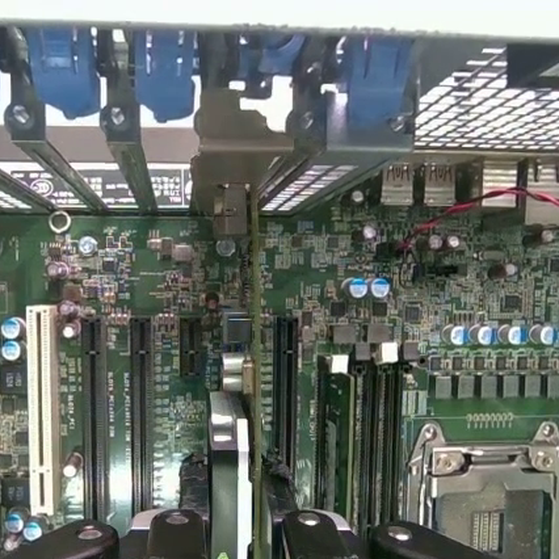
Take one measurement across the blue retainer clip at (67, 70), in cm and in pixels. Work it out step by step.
True size: about 1.2 cm
Edges: (31, 76), (93, 66)
Size in pixels = sqrt((93 - 31)^2 + (76 - 66)^2) = 63 px
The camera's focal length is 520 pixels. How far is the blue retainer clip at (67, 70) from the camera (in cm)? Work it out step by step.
Depth = focal length * true size / size in pixels = 520 * 1.2 / 63 = 9.9 cm
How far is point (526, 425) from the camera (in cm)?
23.4
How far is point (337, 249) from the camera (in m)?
0.225
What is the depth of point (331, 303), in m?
0.226
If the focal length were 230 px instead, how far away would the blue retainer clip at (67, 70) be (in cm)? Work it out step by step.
Depth = focal length * true size / size in pixels = 230 * 1.2 / 63 = 4.4 cm
